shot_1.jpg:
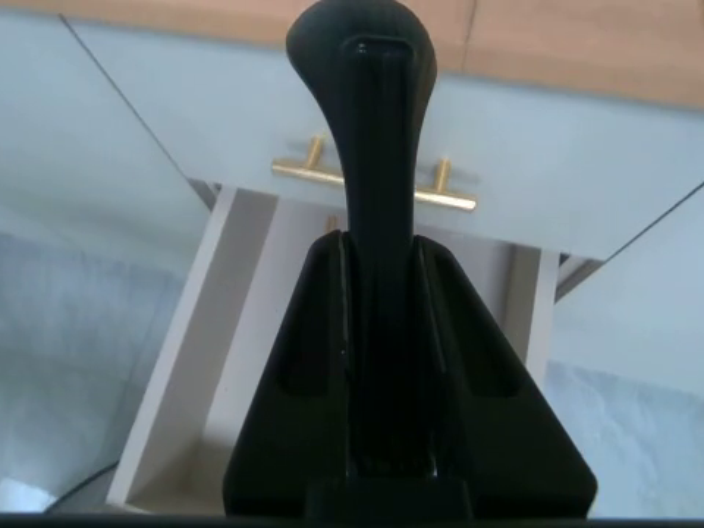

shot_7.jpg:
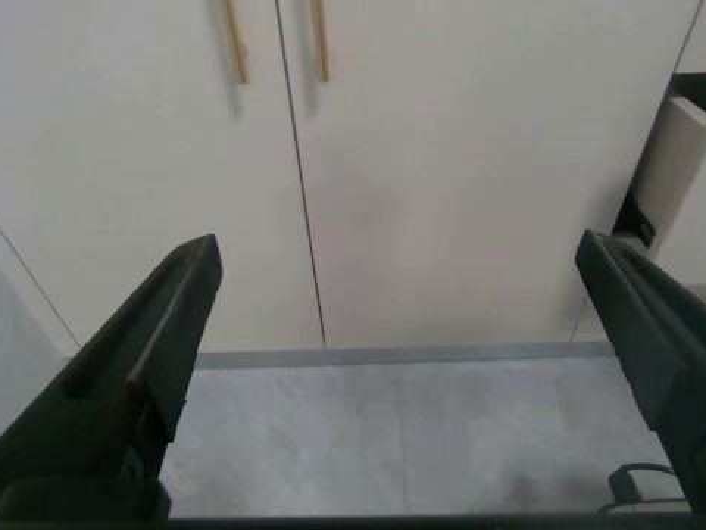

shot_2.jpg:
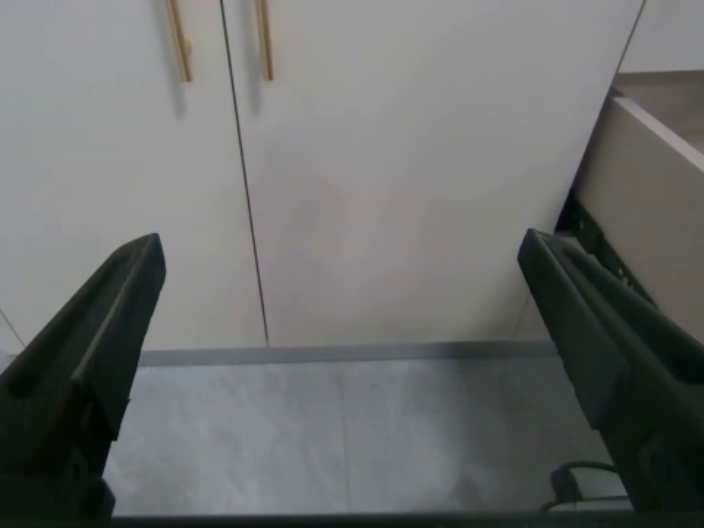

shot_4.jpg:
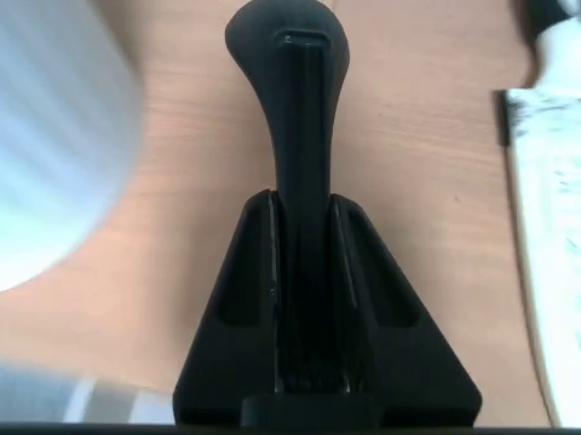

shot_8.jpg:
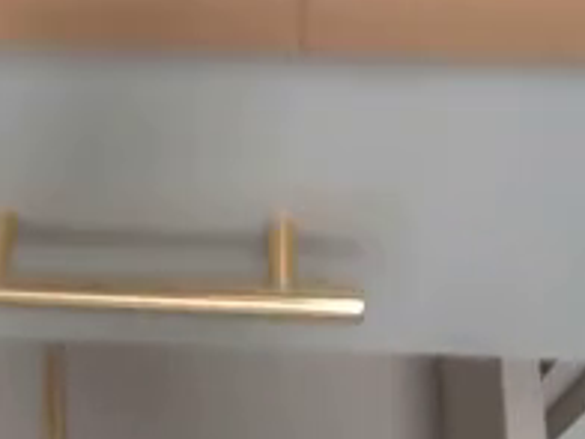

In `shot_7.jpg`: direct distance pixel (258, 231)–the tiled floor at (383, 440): 394 millimeters.
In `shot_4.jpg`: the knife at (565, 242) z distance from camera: 168 millimeters.
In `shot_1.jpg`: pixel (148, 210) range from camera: 577 millimeters.
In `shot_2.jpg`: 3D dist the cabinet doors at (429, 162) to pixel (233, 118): 226 millimeters.
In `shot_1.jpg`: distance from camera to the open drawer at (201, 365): 492 millimeters.
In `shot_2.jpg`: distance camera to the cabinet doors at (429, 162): 562 millimeters.
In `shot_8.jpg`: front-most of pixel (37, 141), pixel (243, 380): Pixel (37, 141).
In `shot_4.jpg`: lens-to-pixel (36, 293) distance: 169 millimeters.
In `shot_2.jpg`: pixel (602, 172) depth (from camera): 587 millimeters.
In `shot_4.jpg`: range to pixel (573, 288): 161 millimeters.
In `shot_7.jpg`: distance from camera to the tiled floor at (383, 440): 760 millimeters.
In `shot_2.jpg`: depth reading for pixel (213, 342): 735 millimeters.
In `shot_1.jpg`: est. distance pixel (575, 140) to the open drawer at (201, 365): 400 millimeters.
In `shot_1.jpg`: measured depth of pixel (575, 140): 273 millimeters.
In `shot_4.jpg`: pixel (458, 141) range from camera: 202 millimeters.
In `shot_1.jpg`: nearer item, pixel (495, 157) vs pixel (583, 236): Pixel (495, 157).
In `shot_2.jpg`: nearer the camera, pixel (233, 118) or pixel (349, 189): Pixel (233, 118).
